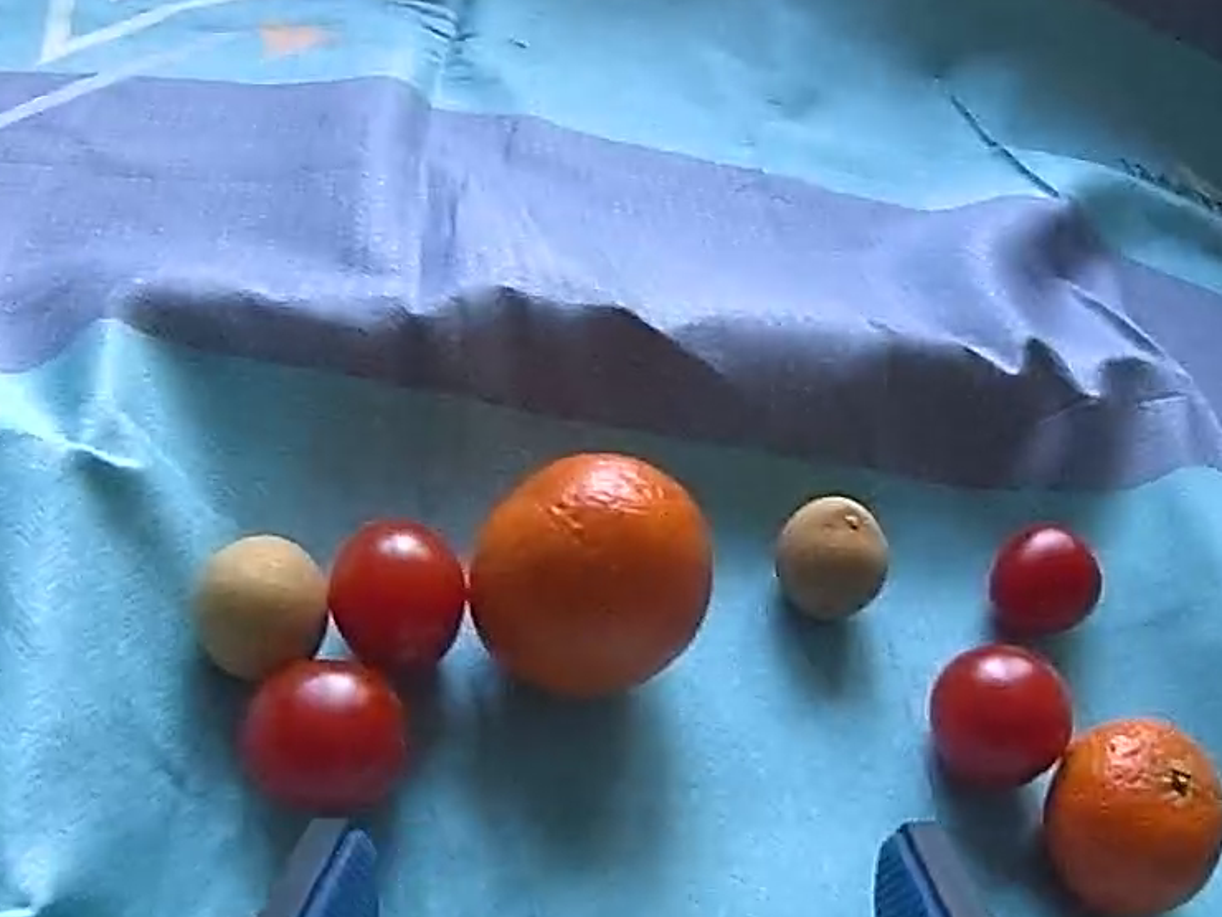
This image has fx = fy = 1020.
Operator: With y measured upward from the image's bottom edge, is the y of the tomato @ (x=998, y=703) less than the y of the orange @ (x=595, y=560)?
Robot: yes
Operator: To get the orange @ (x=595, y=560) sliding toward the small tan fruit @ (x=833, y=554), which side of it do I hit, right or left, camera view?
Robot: left
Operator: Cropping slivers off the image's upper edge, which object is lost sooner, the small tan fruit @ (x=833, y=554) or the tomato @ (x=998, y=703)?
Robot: the small tan fruit
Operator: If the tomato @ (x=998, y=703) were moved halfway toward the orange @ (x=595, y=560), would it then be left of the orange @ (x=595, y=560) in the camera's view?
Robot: no
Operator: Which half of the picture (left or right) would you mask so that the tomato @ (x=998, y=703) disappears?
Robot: right
